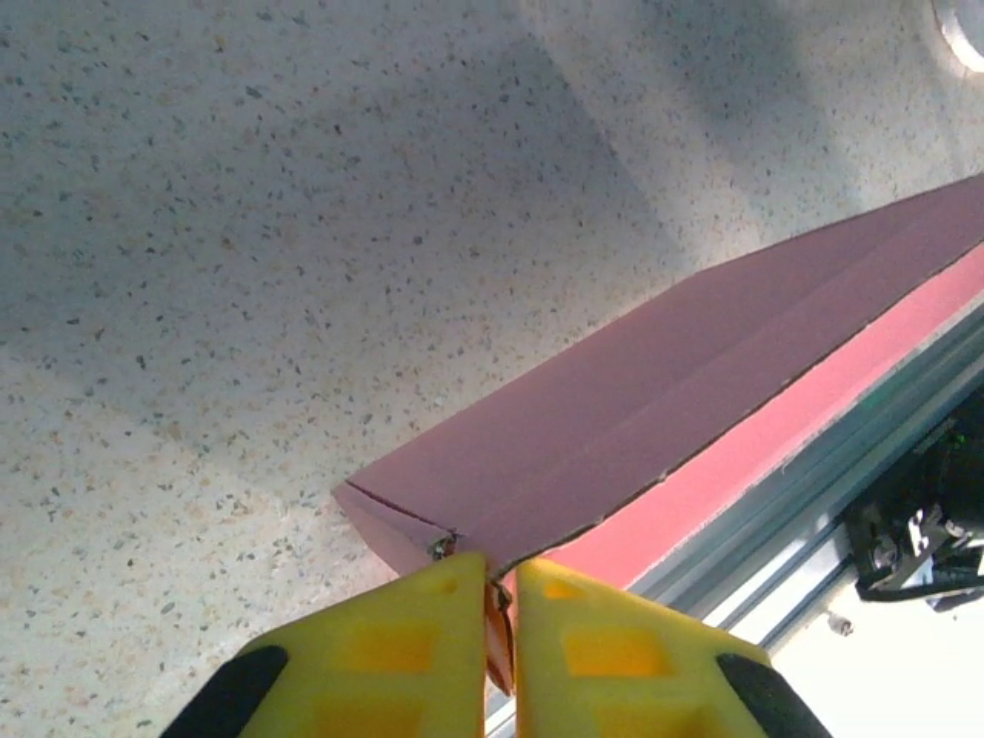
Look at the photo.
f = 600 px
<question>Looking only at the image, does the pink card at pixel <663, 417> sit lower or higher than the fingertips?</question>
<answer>The pink card at pixel <663, 417> is higher in the image.</answer>
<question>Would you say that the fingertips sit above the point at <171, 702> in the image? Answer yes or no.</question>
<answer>Yes.</answer>
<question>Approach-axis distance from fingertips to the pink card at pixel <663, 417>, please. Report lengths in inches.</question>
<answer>Looks like 1.5 in.</answer>
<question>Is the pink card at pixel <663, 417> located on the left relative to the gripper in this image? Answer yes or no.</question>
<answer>No</answer>
